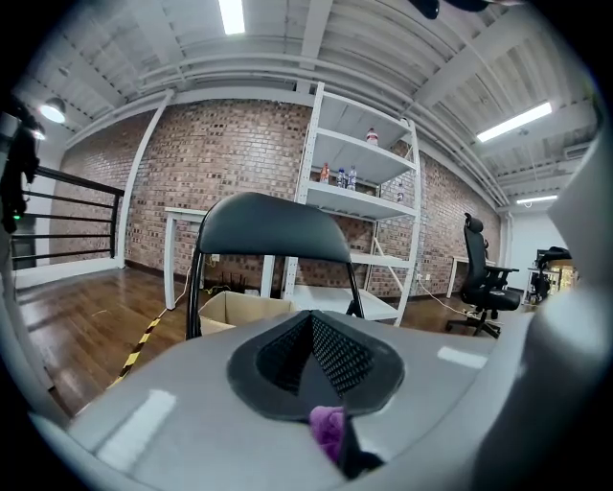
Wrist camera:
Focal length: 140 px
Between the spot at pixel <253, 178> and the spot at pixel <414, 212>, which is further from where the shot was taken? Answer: spot at pixel <253, 178>
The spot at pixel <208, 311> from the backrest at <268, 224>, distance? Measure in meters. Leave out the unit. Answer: 0.55
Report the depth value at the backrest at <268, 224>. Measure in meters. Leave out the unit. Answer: 0.37
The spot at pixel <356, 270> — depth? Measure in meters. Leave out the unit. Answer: 1.59
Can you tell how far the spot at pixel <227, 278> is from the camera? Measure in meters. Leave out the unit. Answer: 1.34
